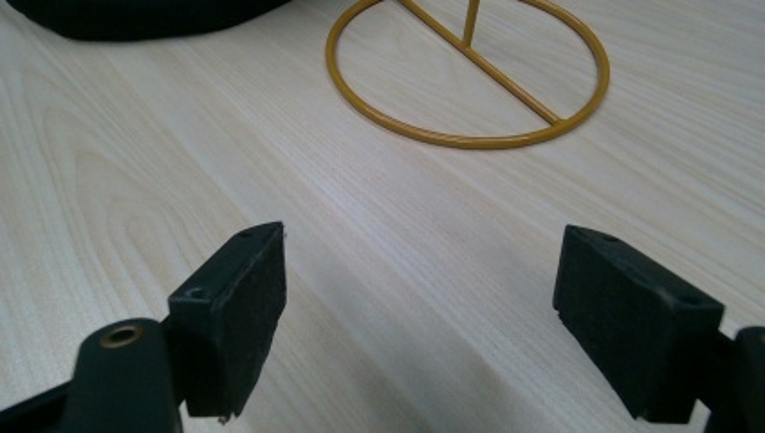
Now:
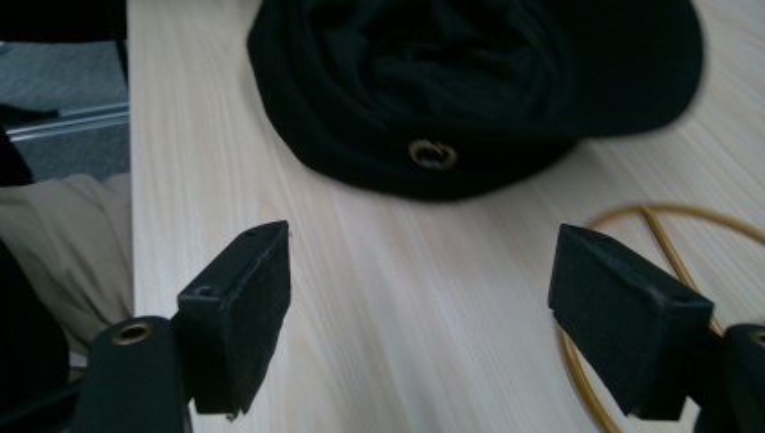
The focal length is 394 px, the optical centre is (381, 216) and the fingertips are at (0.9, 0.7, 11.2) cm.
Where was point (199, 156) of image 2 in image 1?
out of view
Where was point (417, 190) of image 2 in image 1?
[190, 26]
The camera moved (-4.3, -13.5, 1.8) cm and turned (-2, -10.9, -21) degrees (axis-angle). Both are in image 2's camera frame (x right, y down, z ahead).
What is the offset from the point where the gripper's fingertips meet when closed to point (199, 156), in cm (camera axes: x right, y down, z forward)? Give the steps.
Same point in image 1: out of view, so can't triangulate
Estimated depth: about 23.7 cm
Right of the camera: about -11.1 cm
Down from the camera: about -3.6 cm
Offset = (right, down, depth) - fingertips = (-11.1, -3.6, 23.7) - (0.9, 0.7, 11.2) = (-12.0, -4.3, 12.5) cm
Would closing now pinch that exact spot? no
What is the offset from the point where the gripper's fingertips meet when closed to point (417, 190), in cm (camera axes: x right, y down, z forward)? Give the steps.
Same point in image 1: (190, 26)
Lens distortion: small
Without the rotation = (190, 26) rotated by (2, 10.9, 21) degrees = (350, -21)
Parallax in y = -21 - 190 = -211 px
Pixels from centre = -21 - 216 = -237 px
Depth = (focal length * move down - pixels from centre * move ahead) / parallax = (394 * (-13.5) - (-237) * 1.8) / (-211) = (-5319 - (-426.6)) / (-211) = -4892.4 / (-211) = 23.2 cm
Right of the camera = (x - centre x) * depth / focal length = (417 - 381) * 23.2 / 394 = 2.1 cm
Down from the camera = (y - centre y) * depth / focal length = (190 - 216) * 23.2 / 394 = -1.5 cm
Offset = (right, down, depth) - fingertips = (2.1, -1.5, 23.2) - (0.9, 0.7, 11.2) = (1.2, -2.2, 12.0) cm
Would closing now pinch that exact spot? no
